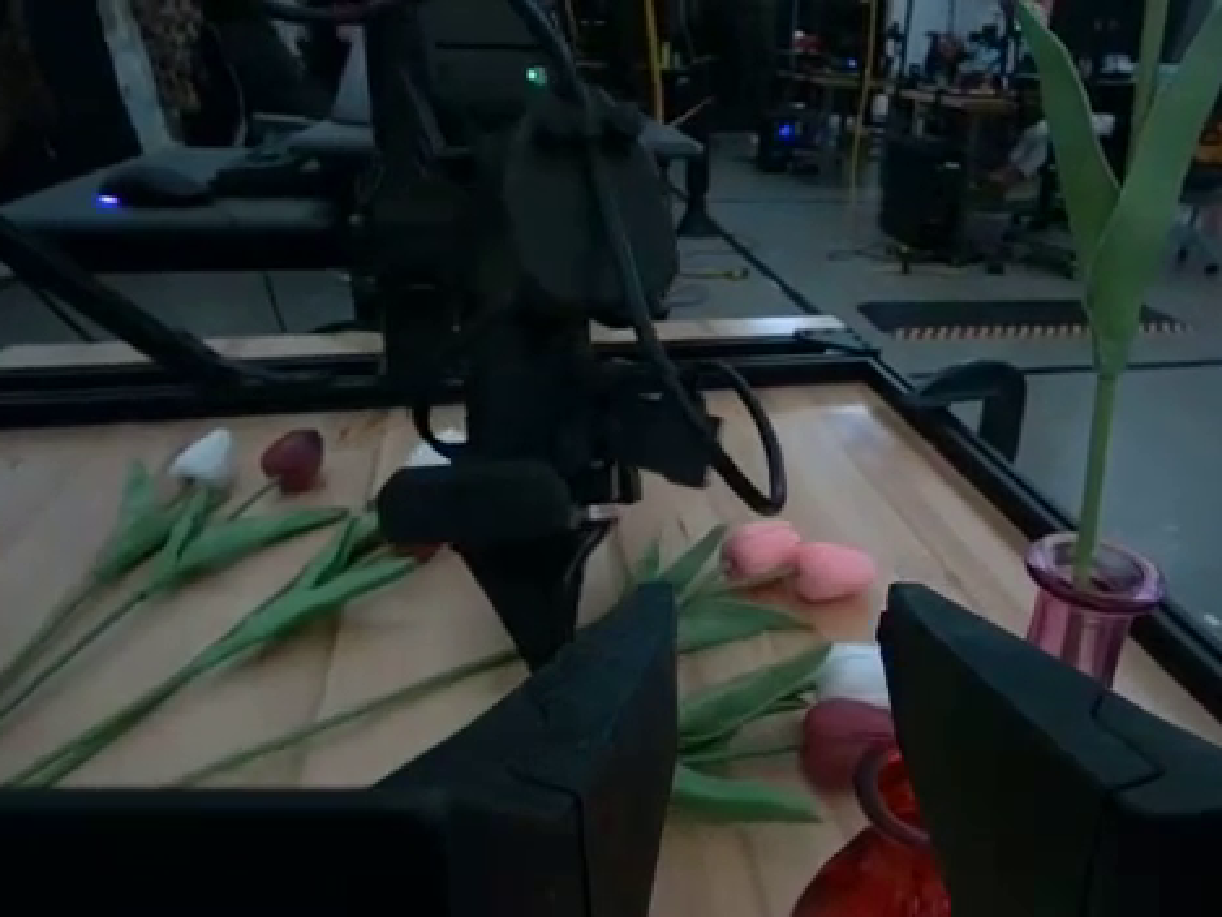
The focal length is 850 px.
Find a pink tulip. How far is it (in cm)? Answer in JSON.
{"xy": [837, 571], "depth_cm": 43.0}
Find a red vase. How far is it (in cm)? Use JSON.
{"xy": [1085, 613], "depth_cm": 20.5}
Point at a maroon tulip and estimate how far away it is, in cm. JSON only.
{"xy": [293, 459], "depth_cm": 50.8}
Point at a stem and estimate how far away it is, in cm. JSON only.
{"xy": [478, 665], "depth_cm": 38.0}
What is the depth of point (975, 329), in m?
3.372
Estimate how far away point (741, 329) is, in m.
0.783
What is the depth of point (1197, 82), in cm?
19.6
